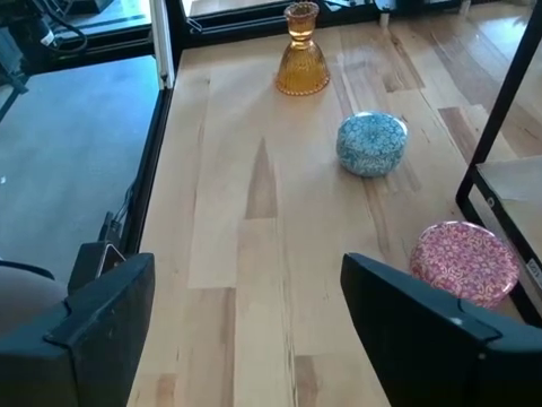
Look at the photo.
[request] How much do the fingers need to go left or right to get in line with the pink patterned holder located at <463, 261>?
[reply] Right: 156 mm
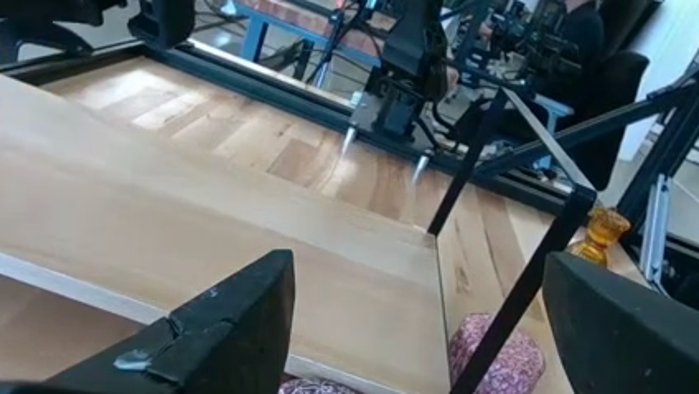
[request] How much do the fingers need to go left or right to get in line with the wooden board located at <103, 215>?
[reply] Left: 166 mm
